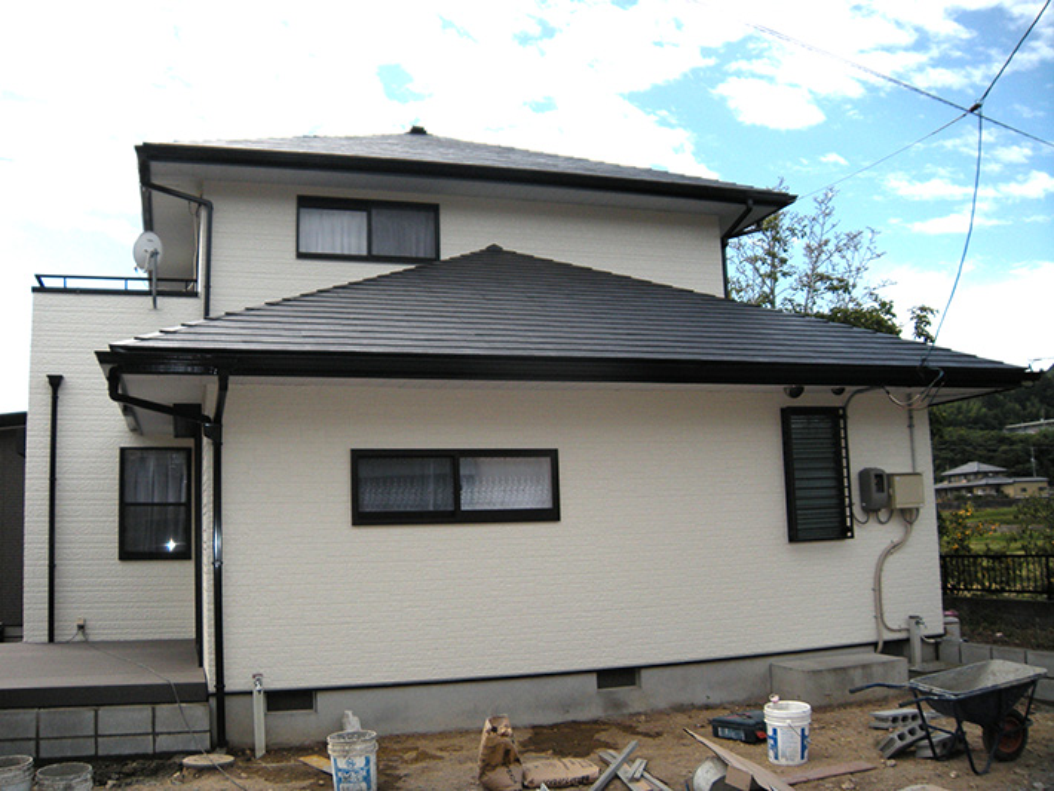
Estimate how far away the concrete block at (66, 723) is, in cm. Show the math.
Edge pixels: (38, 724), (95, 722)
True size ≈ 38.2 cm
Apparent size = √((95 - 38)² + (724 - 722)²) = 57 px
Focal length ≈ 1060 px
Depth = focal length · true size / apparent size = 1060 · 38.2 / 57 = 710.4 cm
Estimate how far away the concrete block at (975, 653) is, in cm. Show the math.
Edge pixels: (959, 653), (991, 653)
True size ≈ 28.3 cm
Apparent size = 991 - 959 = 32 px
Depth = focal length · true size / apparent size = 1060 · 28.3 / 32 = 937.4 cm
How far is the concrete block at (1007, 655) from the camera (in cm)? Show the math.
Edge pixels: (990, 652), (1027, 656)
True size ≈ 31.2 cm
Apparent size = √((1027 - 990)² + (656 - 652)²) = 37 px
Depth = focal length · true size / apparent size = 1060 · 31.2 / 37 = 893.8 cm
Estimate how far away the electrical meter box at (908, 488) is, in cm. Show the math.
Edge pixels: (888, 491), (924, 491)
True size ≈ 32.9 cm
Apparent size = 924 - 888 = 36 px
Depth = focal length · true size / apparent size = 1060 · 32.9 / 36 = 968.7 cm
